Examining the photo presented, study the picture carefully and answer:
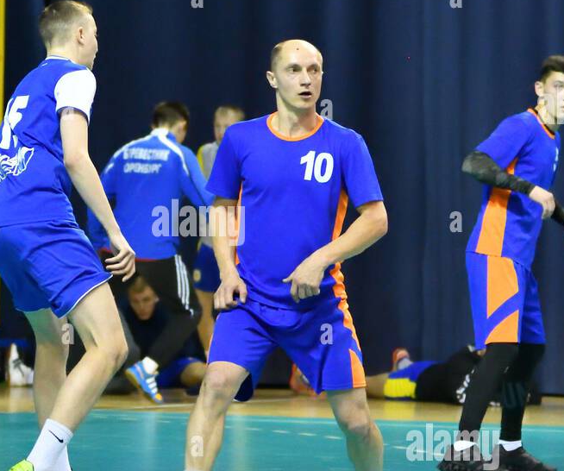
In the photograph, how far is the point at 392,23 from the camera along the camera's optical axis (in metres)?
14.7

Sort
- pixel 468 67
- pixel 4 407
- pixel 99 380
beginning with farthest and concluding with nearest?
pixel 468 67 → pixel 4 407 → pixel 99 380

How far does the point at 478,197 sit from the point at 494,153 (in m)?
6.10

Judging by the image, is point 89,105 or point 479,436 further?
point 479,436

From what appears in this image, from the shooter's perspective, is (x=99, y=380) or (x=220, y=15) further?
(x=220, y=15)

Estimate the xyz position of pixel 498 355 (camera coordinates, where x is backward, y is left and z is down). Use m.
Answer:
(-8.41, -1.03, 0.58)

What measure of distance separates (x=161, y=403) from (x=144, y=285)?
4.38ft

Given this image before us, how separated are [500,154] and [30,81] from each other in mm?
2761

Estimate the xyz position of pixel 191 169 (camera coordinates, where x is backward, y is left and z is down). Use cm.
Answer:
(-1355, 70, -51)

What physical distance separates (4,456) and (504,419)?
2.53m

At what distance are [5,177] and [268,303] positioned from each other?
120 centimetres

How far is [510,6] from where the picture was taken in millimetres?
14482

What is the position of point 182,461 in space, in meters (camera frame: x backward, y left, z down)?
(-8.84, 0.51, 1.15)

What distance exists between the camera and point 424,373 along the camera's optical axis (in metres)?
13.6

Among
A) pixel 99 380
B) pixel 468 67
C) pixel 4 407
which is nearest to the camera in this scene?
pixel 99 380

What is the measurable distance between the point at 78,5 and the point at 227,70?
8.58 metres

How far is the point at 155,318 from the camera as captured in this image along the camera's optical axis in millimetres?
14675

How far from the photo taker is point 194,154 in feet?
46.7

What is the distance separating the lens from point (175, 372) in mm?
14536

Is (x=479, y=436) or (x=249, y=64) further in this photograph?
(x=249, y=64)

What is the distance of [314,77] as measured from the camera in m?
6.24

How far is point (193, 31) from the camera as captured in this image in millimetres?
15573

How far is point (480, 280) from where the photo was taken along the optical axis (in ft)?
27.8
